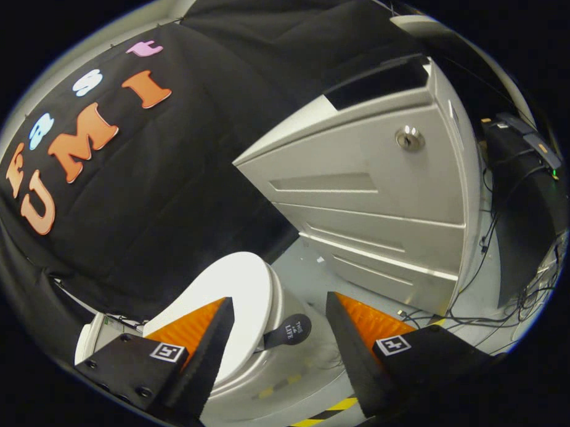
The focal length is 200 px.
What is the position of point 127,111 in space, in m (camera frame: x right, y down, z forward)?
(-0.761, -0.587, 0.629)

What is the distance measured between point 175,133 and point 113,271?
93.4cm

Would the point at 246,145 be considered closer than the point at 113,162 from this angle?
No

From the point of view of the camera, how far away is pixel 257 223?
1.15 m

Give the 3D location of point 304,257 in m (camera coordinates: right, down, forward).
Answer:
(0.100, 0.260, 1.015)

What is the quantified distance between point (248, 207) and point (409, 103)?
3.386ft

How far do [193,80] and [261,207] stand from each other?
0.92 meters

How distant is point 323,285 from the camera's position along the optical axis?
0.79 metres

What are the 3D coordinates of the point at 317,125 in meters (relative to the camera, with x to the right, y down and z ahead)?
(0.033, -0.102, 0.184)

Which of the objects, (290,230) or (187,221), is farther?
(290,230)

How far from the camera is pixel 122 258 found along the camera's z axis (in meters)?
0.81

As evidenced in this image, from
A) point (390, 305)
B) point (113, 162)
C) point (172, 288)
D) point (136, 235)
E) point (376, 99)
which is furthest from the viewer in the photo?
point (172, 288)

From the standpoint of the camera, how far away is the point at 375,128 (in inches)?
5.68

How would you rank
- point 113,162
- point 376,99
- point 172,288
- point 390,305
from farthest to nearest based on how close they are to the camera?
point 172,288
point 113,162
point 390,305
point 376,99

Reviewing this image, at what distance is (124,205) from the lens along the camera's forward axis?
75.5 centimetres

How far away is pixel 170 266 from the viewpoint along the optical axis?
3.147 feet

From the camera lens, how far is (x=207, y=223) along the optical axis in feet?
3.29

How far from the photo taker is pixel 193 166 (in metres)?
0.89

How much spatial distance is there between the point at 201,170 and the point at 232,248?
1.732 ft

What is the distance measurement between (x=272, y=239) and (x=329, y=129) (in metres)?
1.09

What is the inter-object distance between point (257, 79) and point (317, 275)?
1.24 m

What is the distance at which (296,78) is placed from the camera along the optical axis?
856 mm

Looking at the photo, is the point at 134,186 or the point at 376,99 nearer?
the point at 376,99
